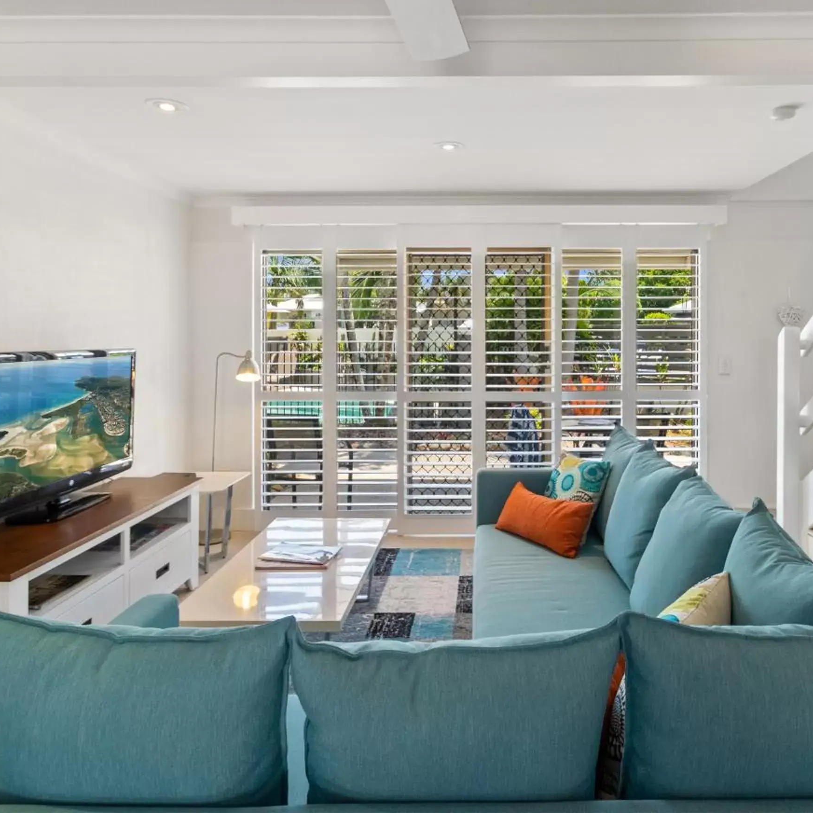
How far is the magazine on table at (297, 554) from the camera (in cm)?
297.5
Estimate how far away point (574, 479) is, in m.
3.221
